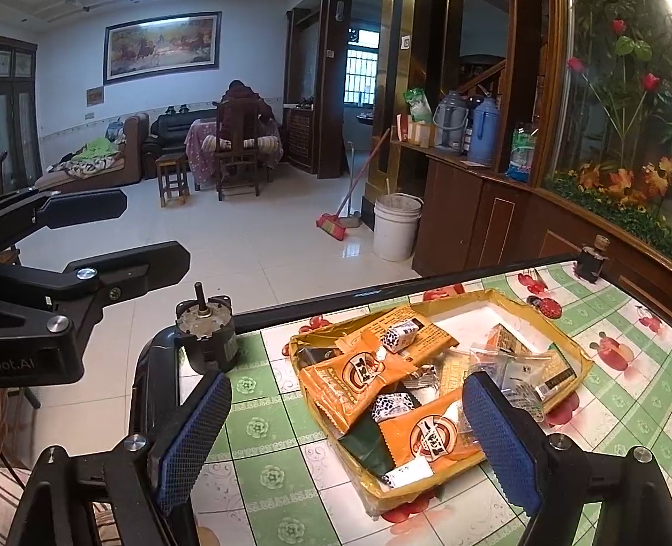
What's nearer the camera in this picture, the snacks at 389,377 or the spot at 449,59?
snacks at 389,377
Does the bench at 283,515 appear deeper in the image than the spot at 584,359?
no
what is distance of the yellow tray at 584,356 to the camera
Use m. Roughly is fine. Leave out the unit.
0.29
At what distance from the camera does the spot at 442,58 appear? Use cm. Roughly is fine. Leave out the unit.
182
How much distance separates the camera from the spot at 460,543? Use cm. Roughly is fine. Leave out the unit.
17
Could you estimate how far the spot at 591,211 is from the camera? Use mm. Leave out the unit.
1053
